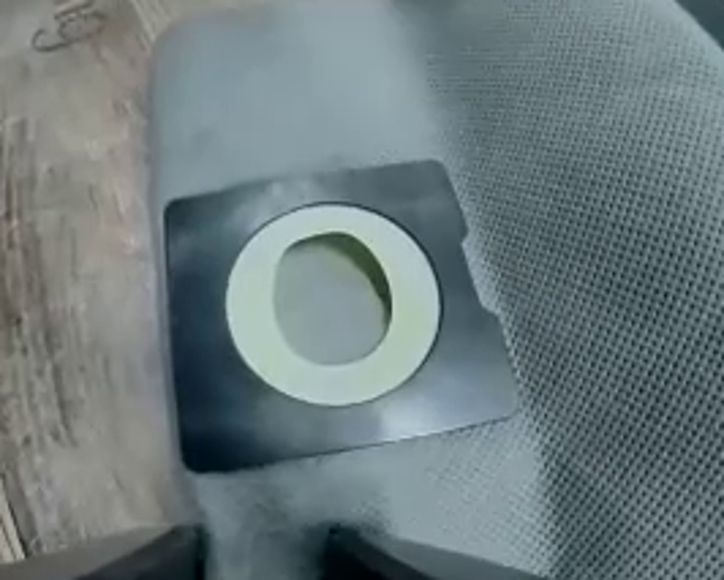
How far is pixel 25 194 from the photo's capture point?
127 mm

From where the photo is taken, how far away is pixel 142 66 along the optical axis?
0.531 feet

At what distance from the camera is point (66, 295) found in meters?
0.117

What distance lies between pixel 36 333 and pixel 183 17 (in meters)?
0.170

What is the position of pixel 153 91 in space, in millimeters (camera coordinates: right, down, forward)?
(-84, -87, 153)

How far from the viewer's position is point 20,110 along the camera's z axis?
14.0 centimetres

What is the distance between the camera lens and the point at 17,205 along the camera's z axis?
124 millimetres

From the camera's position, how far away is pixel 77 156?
137mm

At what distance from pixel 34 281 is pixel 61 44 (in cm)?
13.5

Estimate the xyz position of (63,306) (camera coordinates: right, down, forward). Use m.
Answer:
(-0.099, 0.004, 0.115)

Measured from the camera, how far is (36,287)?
115 mm

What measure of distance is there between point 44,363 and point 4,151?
101 millimetres

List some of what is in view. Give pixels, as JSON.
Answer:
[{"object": "dust bag", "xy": [673, 281]}]

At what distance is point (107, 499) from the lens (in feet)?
0.321

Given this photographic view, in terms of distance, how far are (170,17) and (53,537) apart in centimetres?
23.6
